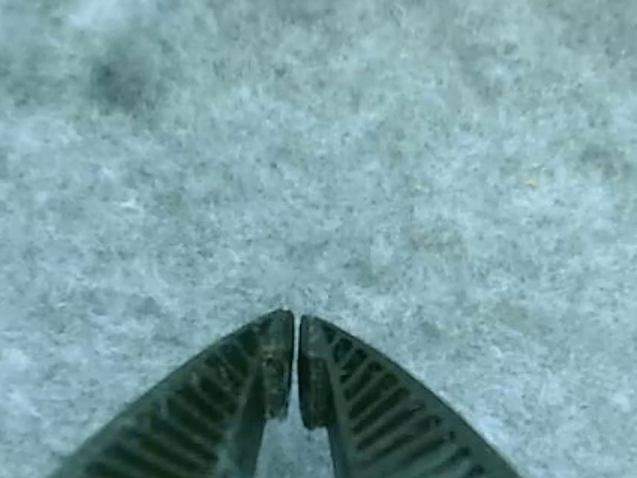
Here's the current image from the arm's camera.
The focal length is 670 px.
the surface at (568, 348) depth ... 5 in.
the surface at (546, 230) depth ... 5 in.
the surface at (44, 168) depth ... 5 in.
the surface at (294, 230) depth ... 5 in.
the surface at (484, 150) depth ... 6 in.
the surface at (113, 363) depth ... 5 in.
